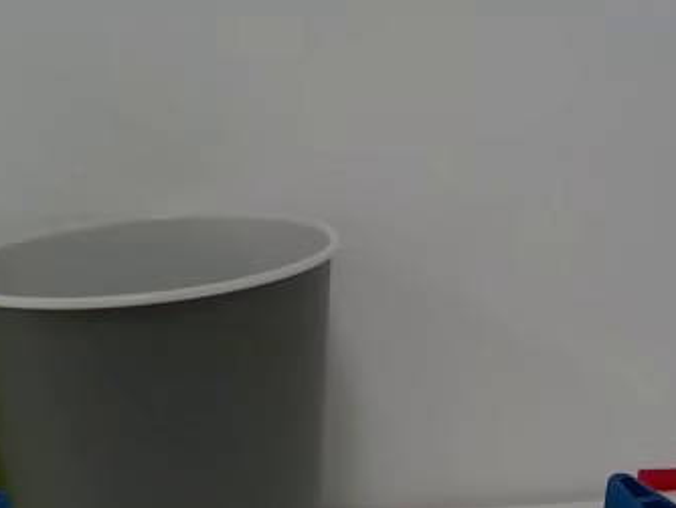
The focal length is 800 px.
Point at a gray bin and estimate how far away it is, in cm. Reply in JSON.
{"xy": [173, 476], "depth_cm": 37.0}
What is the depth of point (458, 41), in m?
0.494
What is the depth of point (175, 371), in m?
0.348
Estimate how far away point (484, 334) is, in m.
0.550
